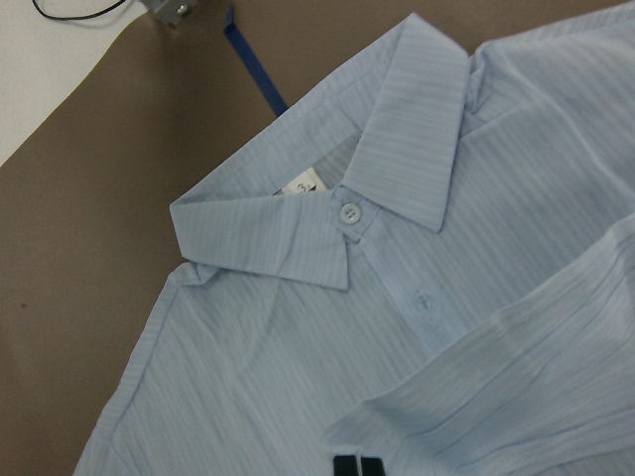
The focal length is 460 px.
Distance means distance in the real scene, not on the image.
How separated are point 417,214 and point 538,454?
0.135 meters

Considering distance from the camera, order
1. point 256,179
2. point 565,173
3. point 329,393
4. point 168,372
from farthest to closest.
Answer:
point 168,372 > point 256,179 > point 329,393 > point 565,173

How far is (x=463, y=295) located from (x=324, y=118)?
0.442 feet

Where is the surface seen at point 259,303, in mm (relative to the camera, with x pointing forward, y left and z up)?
(301, 39, -44)

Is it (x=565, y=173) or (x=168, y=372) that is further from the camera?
(x=168, y=372)

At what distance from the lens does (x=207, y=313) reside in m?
0.315

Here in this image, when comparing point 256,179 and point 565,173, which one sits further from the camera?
point 256,179

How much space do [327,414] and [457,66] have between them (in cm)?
21.5

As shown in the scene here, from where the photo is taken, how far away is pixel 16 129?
0.541 meters

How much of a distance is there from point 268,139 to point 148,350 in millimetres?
175

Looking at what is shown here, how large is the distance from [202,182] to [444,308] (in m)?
0.180

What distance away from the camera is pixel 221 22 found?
0.316 meters

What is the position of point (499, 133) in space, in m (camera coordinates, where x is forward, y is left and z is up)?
(0.248, -0.098, 0.056)

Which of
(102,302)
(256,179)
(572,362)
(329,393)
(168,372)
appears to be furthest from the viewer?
(102,302)

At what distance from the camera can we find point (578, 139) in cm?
23.4

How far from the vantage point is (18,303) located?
0.385 meters

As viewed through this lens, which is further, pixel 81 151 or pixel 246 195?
pixel 81 151

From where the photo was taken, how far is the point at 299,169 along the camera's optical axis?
29.2 centimetres

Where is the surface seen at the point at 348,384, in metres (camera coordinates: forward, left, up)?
(0.274, -0.018, -0.088)

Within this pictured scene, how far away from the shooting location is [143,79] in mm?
340

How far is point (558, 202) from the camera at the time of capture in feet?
0.781

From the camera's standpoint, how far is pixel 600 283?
0.677ft

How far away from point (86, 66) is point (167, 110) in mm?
244
